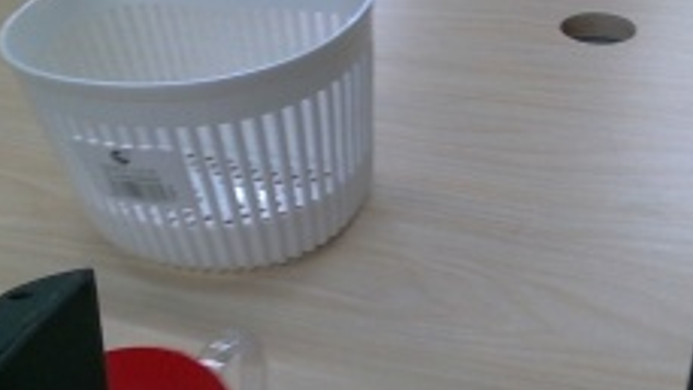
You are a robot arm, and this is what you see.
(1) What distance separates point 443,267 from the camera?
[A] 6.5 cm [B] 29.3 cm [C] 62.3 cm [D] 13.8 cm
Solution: [B] 29.3 cm
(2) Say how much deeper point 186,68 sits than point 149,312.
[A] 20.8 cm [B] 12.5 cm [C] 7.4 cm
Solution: [C] 7.4 cm
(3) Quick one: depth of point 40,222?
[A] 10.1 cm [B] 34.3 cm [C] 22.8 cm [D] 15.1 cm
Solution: [B] 34.3 cm
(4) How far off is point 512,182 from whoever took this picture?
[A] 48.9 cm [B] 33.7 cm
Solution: [B] 33.7 cm
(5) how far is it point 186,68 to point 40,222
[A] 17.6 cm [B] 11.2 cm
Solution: [B] 11.2 cm
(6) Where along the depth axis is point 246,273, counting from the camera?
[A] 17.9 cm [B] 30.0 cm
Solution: [B] 30.0 cm
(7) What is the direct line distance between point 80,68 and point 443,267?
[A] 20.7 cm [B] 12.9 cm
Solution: [A] 20.7 cm
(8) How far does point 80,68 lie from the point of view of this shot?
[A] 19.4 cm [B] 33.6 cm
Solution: [B] 33.6 cm
